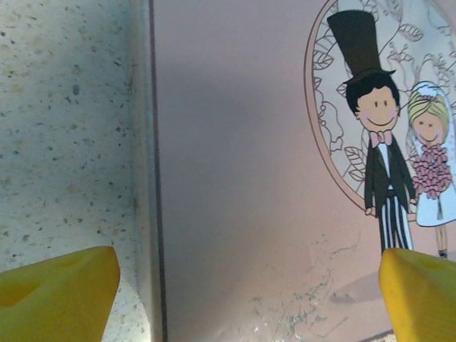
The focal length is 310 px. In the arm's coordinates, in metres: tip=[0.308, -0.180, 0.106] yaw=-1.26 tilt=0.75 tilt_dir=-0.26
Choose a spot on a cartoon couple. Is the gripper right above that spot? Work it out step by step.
Cartoon couple: at (399, 167)
Spot straight below the gripper: (234, 258)
Offset right in the image ≈ 0.080 m
Offset up in the image ≈ 0.033 m
Image right, in the arm's axes = (cos(yaw), sin(yaw)) = (cos(-1.26), sin(-1.26)) = (0.306, -0.952)
Image up, in the arm's axes = (-sin(yaw), cos(yaw)) = (0.952, 0.306)
Move = offset right × image right + offset up × image up = 0.080 × (0.306, -0.952) + 0.033 × (0.952, 0.306) = (0.056, -0.066) m
Target = tip + move = (0.308, -0.180) + (0.056, -0.066) = (0.364, -0.246) m
Distance to move = √(0.056² + (-0.066)²) = 0.087 m
Lined up (within 0.02 m)? 0.087 ≥ 0.02, so no
